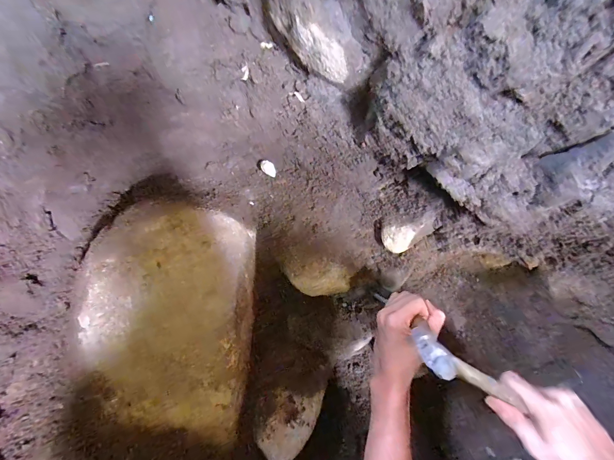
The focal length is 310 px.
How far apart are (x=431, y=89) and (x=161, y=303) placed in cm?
37.7

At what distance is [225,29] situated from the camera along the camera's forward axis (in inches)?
16.07

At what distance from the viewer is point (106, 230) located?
38.0 cm

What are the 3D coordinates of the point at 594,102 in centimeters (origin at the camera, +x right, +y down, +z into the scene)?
(24.6, -10.9, 26.4)

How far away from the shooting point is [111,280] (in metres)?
0.360

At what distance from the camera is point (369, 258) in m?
0.497

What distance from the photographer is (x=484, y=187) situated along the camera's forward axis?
0.358 m

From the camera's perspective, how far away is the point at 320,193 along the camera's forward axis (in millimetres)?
498

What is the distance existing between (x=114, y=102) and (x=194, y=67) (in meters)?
0.111

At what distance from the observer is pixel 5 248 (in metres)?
0.353

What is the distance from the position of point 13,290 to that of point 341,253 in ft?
1.347

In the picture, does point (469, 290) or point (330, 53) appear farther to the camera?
point (469, 290)

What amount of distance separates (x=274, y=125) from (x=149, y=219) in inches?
8.78

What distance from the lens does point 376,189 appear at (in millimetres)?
503

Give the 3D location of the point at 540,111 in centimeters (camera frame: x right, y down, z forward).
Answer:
(22.2, -11.3, 29.2)

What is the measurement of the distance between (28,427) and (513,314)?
715 millimetres

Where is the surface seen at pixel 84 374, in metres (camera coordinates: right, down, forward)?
(-0.288, 0.187, 0.399)

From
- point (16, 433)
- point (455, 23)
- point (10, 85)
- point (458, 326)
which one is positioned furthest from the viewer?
point (458, 326)

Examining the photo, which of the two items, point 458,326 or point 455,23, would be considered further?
point 458,326

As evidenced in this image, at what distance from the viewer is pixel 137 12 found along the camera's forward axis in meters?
0.370

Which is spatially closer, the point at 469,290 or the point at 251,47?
the point at 251,47

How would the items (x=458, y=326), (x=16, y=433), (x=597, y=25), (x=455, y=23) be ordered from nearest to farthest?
(x=597, y=25)
(x=455, y=23)
(x=16, y=433)
(x=458, y=326)

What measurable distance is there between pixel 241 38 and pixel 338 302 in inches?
17.82
